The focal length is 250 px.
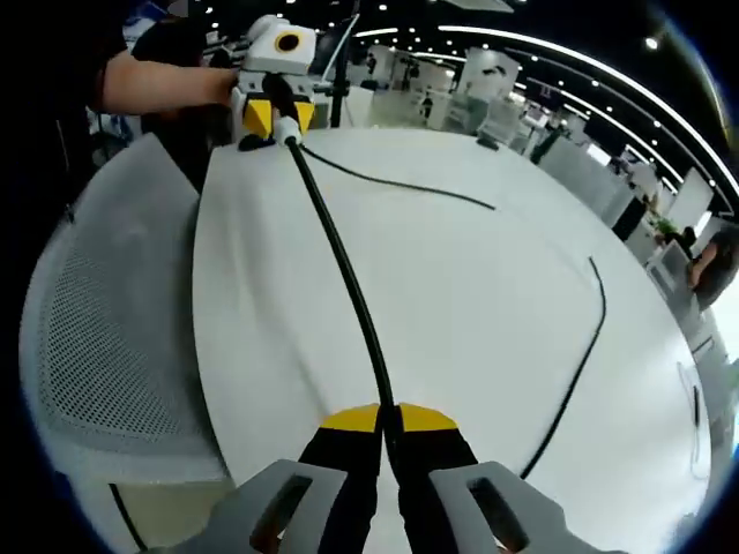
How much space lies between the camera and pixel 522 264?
0.321m

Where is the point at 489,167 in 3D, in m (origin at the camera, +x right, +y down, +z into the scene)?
(0.315, -0.340, 0.592)

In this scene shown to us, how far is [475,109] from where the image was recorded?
2.505 m

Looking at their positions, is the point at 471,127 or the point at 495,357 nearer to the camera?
the point at 495,357

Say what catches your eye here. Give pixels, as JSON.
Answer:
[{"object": "cable", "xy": [345, 269]}, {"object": "mesh chair", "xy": [98, 335]}]

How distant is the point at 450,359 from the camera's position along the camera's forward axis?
0.687 feet

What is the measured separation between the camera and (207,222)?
27.7 centimetres

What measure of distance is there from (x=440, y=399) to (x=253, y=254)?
0.802 feet

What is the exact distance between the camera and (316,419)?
159 mm

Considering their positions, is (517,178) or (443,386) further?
(517,178)

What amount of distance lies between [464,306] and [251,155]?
0.522 meters

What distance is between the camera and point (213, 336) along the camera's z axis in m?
0.183

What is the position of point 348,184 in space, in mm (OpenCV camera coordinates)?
(-52, -171, 382)

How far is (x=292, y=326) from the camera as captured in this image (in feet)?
0.676

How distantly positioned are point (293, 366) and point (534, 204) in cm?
61.3

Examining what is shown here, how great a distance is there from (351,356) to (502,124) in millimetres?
3166

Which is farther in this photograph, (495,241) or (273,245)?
(495,241)

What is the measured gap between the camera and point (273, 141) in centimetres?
47.8
